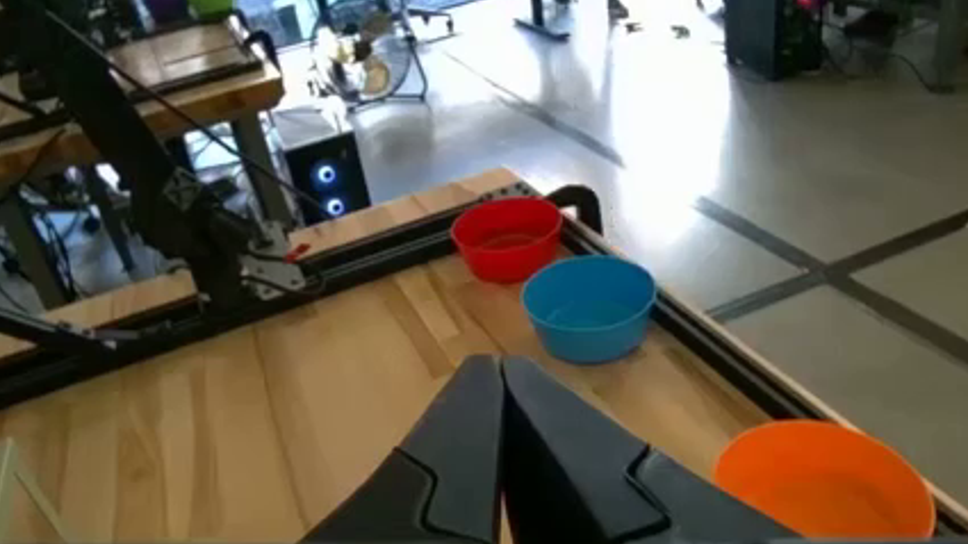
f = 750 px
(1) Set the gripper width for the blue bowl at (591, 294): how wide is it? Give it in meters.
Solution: 0.11m
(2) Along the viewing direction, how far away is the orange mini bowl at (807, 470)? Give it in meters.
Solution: 0.49m
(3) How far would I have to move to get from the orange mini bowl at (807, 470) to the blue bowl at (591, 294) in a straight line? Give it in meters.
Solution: 0.26m
